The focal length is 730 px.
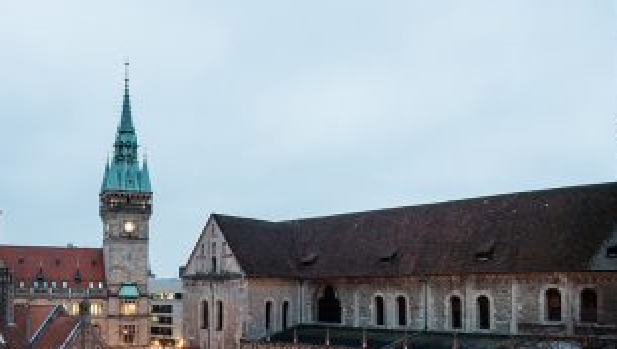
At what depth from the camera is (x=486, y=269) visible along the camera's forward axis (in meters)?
44.2

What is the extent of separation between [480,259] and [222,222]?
62.7 feet

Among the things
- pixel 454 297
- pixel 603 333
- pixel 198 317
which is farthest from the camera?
pixel 198 317

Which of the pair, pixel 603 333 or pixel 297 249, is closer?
pixel 603 333

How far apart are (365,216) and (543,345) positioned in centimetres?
1936

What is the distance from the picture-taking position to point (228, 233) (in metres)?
54.0

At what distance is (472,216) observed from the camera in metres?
48.6

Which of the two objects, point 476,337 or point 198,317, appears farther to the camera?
point 198,317

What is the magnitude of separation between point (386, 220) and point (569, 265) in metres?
15.6

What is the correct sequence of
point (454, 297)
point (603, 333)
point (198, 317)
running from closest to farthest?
point (603, 333) < point (454, 297) < point (198, 317)

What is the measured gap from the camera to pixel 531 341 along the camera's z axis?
40.3m

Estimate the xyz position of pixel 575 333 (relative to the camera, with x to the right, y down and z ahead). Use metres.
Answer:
(14.00, 8.44, 40.32)

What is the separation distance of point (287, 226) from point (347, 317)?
35.4 feet

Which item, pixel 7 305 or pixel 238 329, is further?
pixel 238 329

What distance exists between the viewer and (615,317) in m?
39.4

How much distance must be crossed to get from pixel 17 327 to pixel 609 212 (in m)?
34.6

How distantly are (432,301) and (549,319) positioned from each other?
763 cm

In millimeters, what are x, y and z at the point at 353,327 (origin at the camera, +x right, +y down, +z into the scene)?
(3074, 10741, 51840)

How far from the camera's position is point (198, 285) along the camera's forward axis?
55.4 m

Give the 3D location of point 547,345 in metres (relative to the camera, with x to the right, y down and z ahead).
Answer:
(11.99, 8.70, 38.49)

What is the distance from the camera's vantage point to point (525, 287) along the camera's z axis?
43.0 meters

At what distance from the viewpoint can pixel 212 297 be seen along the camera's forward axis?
178 feet

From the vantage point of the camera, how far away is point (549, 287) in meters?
42.0
